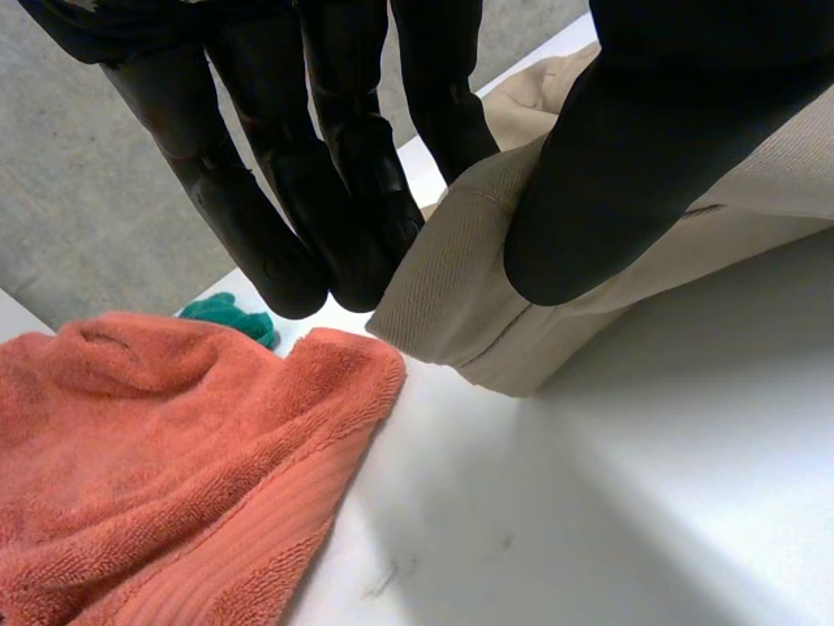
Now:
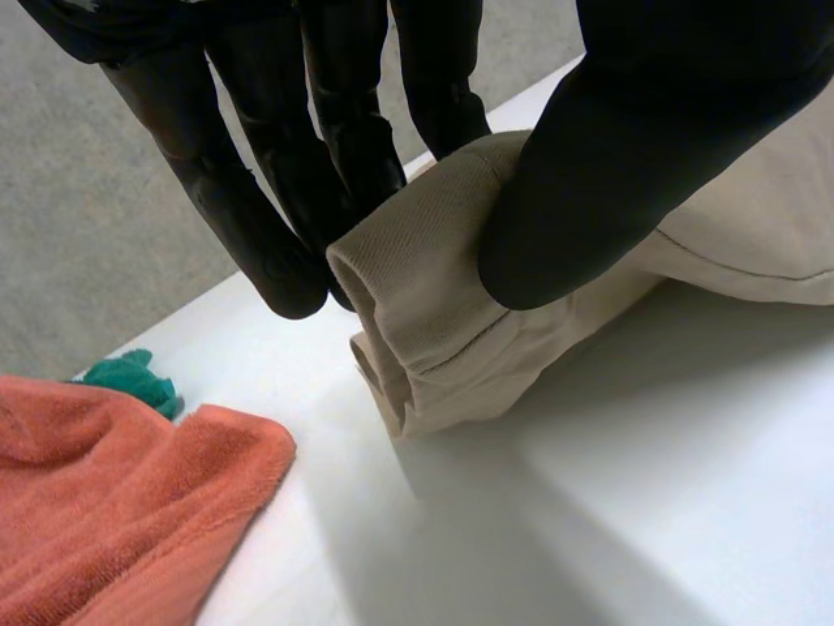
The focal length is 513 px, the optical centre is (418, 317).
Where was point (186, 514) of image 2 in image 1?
[313, 426]
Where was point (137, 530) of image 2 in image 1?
[270, 440]
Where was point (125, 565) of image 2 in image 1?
[264, 470]
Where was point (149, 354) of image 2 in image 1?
[232, 296]
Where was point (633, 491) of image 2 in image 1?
[793, 375]
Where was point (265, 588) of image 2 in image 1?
[401, 487]
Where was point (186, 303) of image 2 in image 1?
hidden
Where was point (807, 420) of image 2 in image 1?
out of view
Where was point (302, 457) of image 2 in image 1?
[413, 374]
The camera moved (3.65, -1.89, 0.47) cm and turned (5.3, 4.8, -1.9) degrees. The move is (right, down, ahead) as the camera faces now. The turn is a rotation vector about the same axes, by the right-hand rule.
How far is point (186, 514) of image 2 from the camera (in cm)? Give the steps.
In image 1: (313, 426)
Lens distortion: small
With the camera's turn undone = (313, 426) rotated by (-5.3, -4.8, 1.9) degrees = (260, 475)
Disparity in x = 260 − 186 = 74 px
Pixels from centre = 260 − 418 = -158 px
Depth = (focal length × move right − pixels from centre × move ahead) ÷ disparity = (513 × 3.65 − (-158) × 0.47) ÷ 74 = (1872.45 − (-74.26)) ÷ 74 = 1946.71 ÷ 74 = 26.3 cm
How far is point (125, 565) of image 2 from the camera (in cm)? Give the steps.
In image 1: (264, 470)
Lens distortion: small
With the camera's turn undone = (264, 470) rotated by (-5.3, -4.8, 1.9) degrees = (204, 523)
Disparity in x = 204 − 125 = 79 px
Pixels from centre = 204 − 418 = -214 px
Depth = (focal length × move right − pixels from centre × move ahead) ÷ disparity = (513 × 3.65 − (-214) × 0.47) ÷ 79 = (1872.45 − (-100.58)) ÷ 79 = 1973.03 ÷ 79 = 25.0 cm
